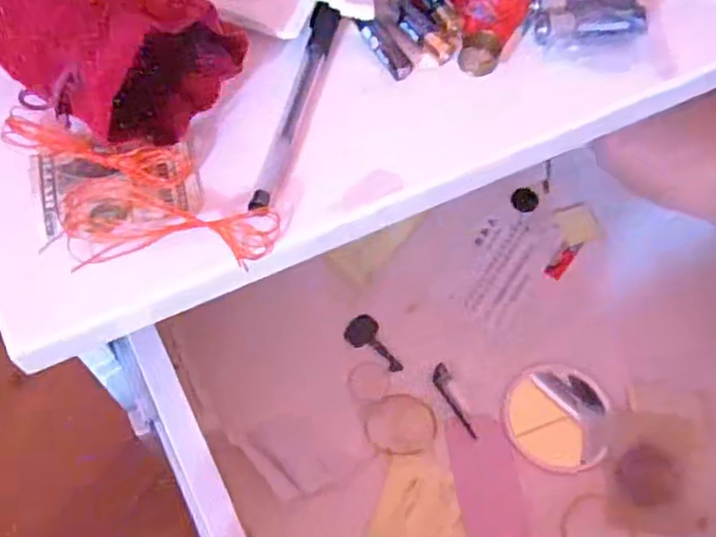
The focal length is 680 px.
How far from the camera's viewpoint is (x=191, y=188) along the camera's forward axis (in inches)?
10.94

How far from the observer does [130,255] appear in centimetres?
26.5

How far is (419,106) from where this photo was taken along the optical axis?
312mm

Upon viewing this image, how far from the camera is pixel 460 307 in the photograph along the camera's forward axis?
0.443 meters

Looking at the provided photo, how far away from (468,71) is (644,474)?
0.858 ft

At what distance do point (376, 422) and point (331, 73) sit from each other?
0.673 feet

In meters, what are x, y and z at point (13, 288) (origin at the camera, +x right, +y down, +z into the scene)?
(-0.133, 0.007, 0.249)

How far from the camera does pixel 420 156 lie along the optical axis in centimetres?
30.2

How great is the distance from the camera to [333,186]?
0.943 feet

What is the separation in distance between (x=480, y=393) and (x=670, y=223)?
179mm

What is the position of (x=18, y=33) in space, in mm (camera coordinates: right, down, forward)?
(-137, -95, 266)

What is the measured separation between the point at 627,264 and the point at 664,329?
0.157 ft

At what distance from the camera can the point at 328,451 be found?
0.392 m

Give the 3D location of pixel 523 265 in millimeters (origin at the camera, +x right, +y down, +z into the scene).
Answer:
(106, -1, 466)

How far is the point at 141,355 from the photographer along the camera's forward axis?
31.9 cm

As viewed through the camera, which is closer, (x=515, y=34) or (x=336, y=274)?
(x=515, y=34)

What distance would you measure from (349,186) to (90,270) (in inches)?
4.39

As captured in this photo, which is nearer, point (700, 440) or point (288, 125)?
point (288, 125)

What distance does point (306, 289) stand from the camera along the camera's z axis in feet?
1.422

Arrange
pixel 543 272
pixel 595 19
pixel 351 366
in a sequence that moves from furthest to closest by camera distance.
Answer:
pixel 543 272
pixel 351 366
pixel 595 19

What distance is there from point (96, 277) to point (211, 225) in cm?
5.1

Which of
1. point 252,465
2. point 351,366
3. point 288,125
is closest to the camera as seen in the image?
point 288,125

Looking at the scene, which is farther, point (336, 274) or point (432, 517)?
point (336, 274)
